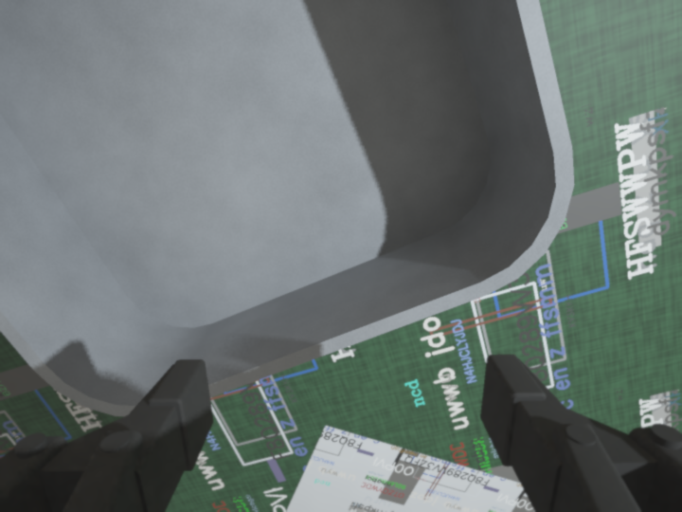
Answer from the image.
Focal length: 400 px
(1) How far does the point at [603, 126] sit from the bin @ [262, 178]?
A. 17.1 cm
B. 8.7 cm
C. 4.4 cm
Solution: A
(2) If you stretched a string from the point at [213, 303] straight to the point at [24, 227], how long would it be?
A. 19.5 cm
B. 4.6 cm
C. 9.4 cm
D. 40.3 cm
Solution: C
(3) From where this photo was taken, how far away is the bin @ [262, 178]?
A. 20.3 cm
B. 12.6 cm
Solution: A
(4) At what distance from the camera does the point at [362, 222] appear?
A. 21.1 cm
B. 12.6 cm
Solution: A
